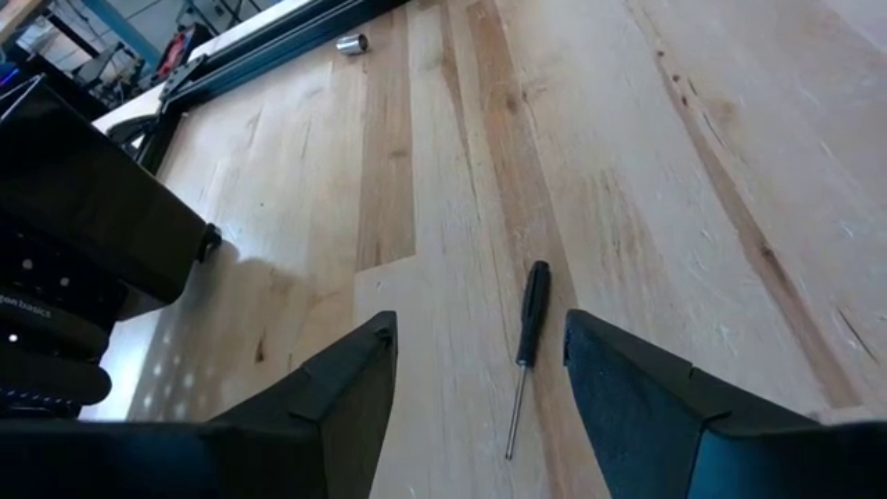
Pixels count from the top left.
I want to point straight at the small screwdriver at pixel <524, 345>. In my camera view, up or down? down
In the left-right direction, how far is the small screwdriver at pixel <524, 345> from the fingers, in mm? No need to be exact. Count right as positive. +27
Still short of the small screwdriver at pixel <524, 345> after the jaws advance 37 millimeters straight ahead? yep
